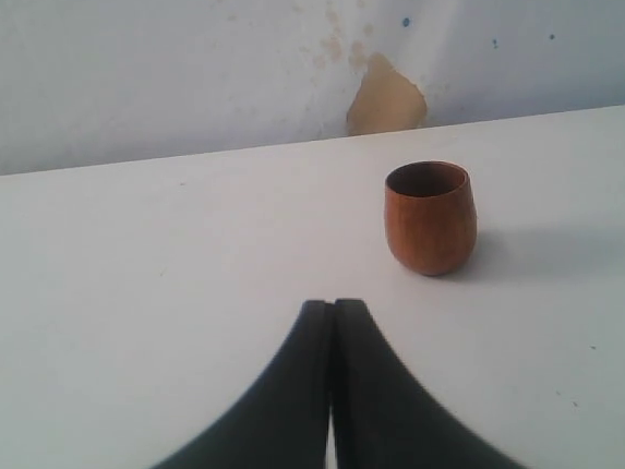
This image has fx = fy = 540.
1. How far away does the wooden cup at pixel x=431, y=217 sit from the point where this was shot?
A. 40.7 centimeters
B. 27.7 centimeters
A
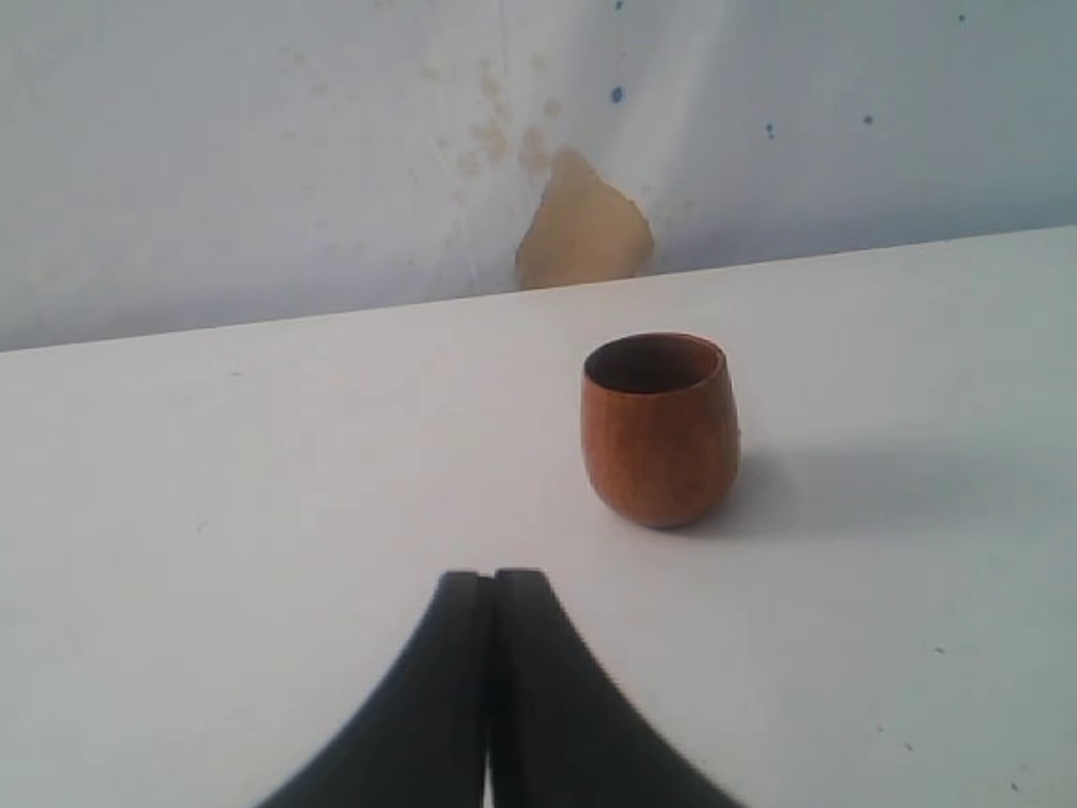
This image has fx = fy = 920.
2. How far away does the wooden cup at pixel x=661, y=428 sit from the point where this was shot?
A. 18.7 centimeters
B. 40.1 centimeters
B
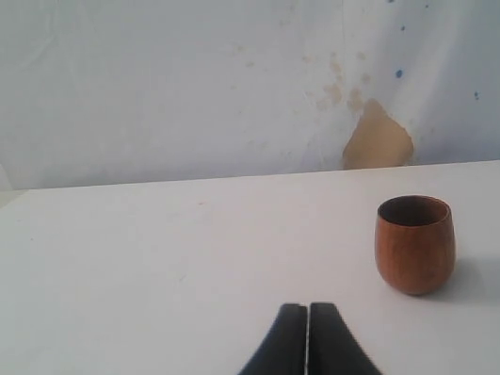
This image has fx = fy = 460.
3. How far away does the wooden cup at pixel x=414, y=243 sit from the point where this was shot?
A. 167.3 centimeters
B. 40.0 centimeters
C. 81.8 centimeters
B
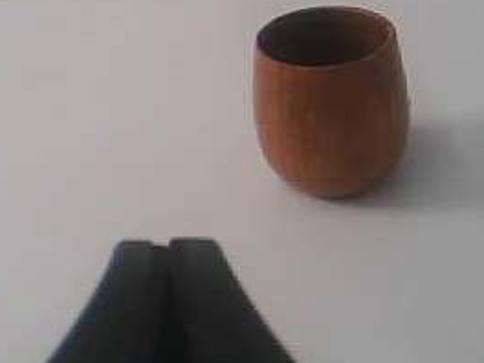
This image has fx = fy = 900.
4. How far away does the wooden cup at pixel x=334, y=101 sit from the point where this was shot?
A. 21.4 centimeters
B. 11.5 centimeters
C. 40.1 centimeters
C
